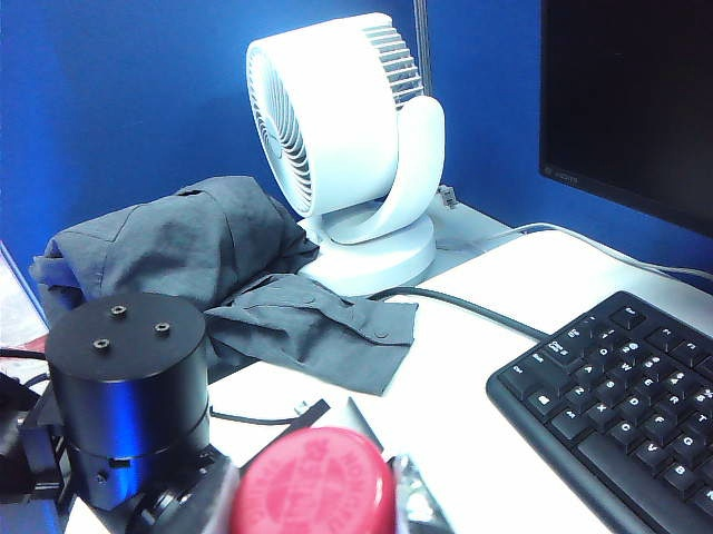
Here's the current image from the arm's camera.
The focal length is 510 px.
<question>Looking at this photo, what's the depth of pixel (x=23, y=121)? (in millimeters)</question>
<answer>Around 532 mm</answer>
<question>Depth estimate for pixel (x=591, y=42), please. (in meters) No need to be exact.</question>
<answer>Around 0.32 m</answer>
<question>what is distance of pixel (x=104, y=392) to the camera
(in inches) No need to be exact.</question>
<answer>Around 7 in</answer>
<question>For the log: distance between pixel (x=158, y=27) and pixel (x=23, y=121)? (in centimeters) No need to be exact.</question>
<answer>Around 17 cm</answer>
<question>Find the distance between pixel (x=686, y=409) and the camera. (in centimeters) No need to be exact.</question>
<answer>Around 32 cm</answer>
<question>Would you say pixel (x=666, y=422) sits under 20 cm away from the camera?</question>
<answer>No</answer>
